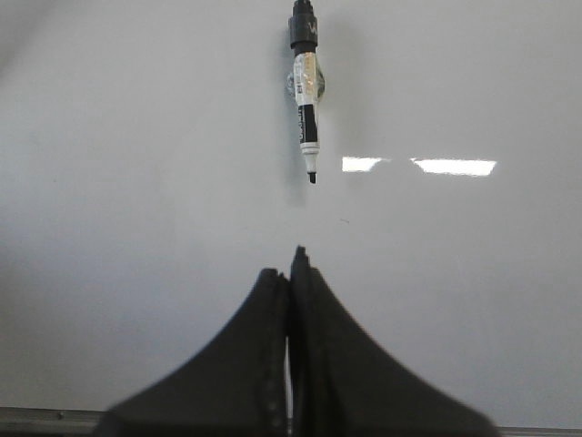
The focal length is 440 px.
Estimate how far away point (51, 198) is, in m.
0.361
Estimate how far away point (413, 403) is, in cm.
6.2
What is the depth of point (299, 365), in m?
0.096
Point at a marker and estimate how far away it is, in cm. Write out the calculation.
Location: (304, 22)
Edge pixels: (295, 92), (317, 91)
Size in the image = √((317 - 295)² + (92 - 91)²) = 22 px
Real size ≈ 1.7 cm
Depth = focal length · real size / size in the image = 440 · 1.7 / 22 = 34.0 cm
